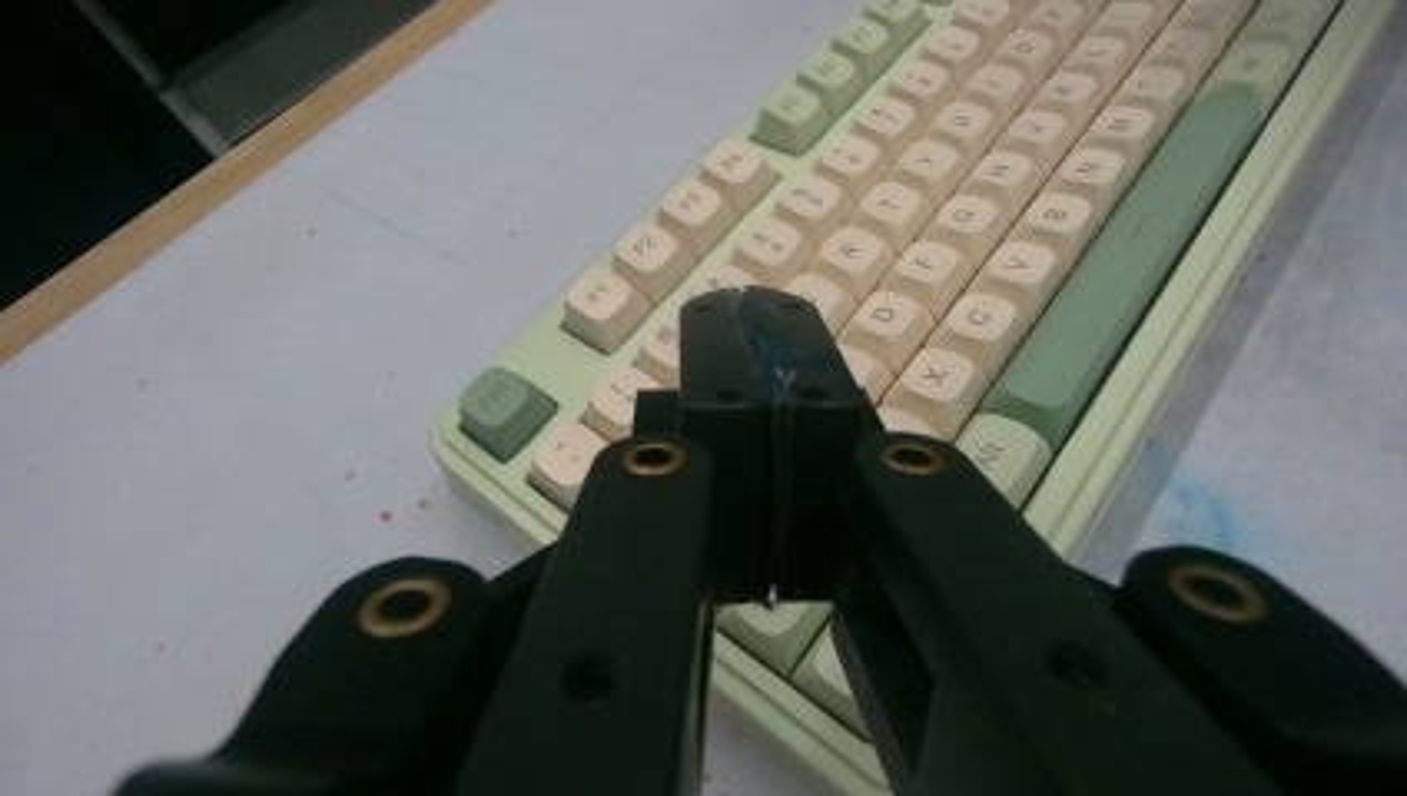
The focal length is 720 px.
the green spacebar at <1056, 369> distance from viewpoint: 15 centimetres.
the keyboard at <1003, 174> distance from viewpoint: 19 centimetres.
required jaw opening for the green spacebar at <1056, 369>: 2 centimetres.
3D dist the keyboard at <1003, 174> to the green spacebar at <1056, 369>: 6 centimetres.
